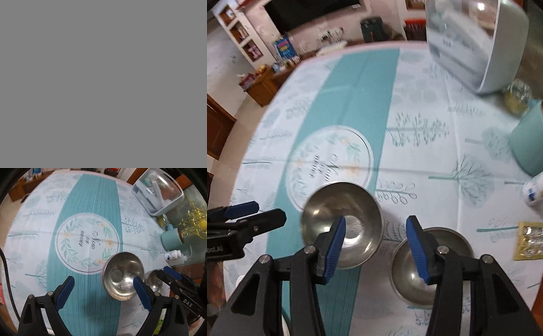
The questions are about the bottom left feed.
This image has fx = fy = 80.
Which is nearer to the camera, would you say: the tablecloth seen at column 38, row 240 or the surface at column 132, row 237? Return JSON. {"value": "tablecloth seen at column 38, row 240"}
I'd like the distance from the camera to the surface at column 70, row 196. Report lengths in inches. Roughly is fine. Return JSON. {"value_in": 9}
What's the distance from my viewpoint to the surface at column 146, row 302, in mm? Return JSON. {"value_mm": 70}
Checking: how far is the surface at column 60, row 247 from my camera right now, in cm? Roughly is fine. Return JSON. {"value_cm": 19}
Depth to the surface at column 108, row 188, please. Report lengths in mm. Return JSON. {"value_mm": 303}
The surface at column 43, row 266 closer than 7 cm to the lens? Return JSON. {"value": false}
